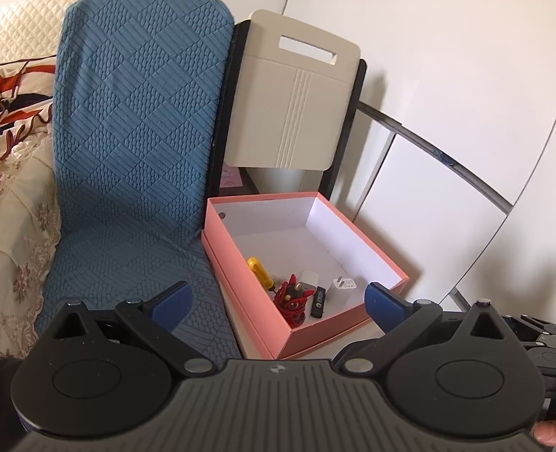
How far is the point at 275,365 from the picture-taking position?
0.202 feet

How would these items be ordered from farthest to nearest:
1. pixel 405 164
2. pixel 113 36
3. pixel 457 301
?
pixel 405 164 > pixel 457 301 > pixel 113 36

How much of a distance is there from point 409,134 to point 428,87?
14.1 cm

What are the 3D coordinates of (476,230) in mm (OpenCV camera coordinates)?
(439, 10, 491)

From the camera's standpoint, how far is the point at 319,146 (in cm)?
66.1

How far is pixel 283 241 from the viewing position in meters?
0.708

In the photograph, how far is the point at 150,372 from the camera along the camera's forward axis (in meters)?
0.054

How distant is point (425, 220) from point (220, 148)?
0.511 metres

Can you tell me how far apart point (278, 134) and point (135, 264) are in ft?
1.367

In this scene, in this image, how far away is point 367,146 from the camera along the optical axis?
758 millimetres

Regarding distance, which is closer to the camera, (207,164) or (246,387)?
(246,387)

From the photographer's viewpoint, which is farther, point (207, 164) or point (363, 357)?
point (207, 164)

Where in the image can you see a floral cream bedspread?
(14, 247)

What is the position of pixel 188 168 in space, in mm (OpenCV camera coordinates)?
(-193, -123, 558)

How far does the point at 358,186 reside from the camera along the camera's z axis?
80.6 centimetres

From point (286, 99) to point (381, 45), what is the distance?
16.90 inches

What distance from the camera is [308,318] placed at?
0.525 meters

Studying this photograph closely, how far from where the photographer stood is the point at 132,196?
0.547 m
